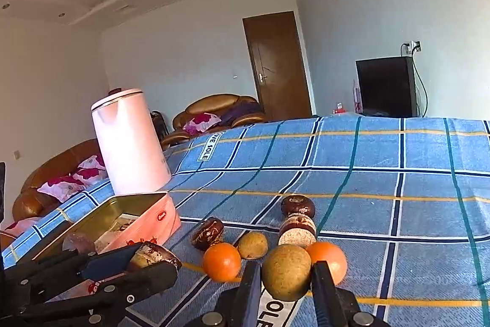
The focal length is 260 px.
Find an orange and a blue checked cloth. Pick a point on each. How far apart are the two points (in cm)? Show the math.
Orange: pixel (221, 258), depth: about 21.1 cm
Blue checked cloth: pixel (449, 234), depth: about 21.2 cm
Difference across the image: about 21.2 cm
Depth difference = 21.2 - 21.1 = 0.1 cm
Total distance = sqrt(difference across the image^2 + depth difference^2) = sqrt(21.2^2 + 0.1^2) = 21.2 cm
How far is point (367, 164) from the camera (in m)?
0.377
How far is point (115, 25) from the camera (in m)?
3.046
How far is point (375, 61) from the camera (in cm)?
161.4
